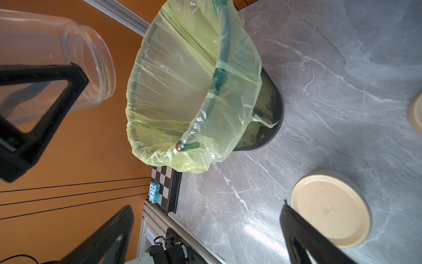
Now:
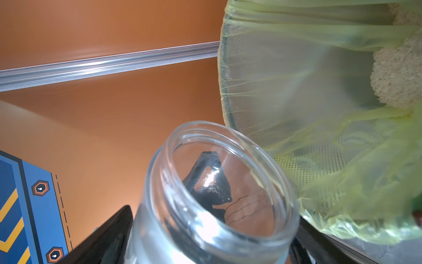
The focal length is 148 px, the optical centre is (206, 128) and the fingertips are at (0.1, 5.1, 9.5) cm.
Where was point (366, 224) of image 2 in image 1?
[163, 152]
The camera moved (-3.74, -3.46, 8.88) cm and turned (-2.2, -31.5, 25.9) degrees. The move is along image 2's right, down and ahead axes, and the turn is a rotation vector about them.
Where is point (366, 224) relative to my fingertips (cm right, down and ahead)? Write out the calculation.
In image 1: (163, 152)
Lens distortion: small
Without the rotation = (163, 152) rotated by (2.2, 31.5, -25.9) degrees = (258, 144)
Disparity in x = 258 - 366 = -108 px
Pixels from centre = 258 - 206 = 52 px
Depth = (focal length × move right - pixels from centre × move ahead) / disparity = (148 × (-3.74) - 52 × 8.88) / (-108) = (-553.52 - 461.76) / (-108) = -1015.28 / (-108) = 9.4 cm
Right of the camera ≈ 10.2 cm
Down from the camera ≈ 5.7 cm
Offset = (right, down, depth) - fingertips = (10.2, 5.7, 9.4) - (0.1, 5.1, 9.5) = (10.1, 0.6, -0.1) cm
Would closing now pinch that exact spot? no
